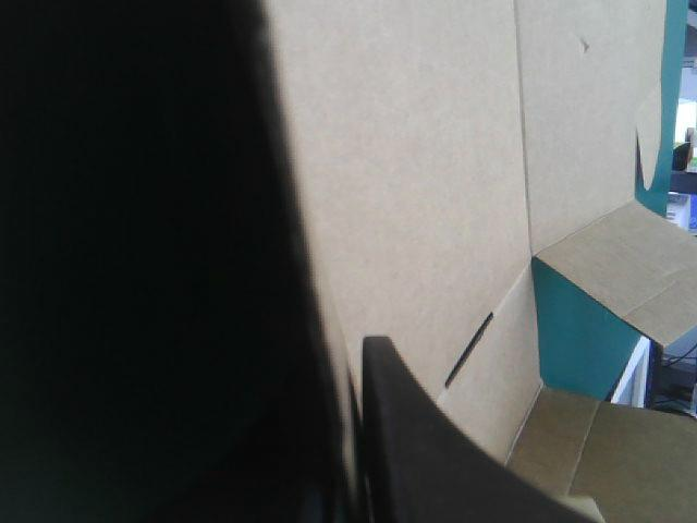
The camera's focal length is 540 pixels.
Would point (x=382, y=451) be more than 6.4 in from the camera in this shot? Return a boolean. False
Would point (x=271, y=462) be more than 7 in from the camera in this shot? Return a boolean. False
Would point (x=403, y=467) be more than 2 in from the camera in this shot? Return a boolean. True
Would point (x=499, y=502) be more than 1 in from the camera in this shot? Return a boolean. True
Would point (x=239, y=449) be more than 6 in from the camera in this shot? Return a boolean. False
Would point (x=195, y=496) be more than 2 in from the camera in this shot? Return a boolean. True
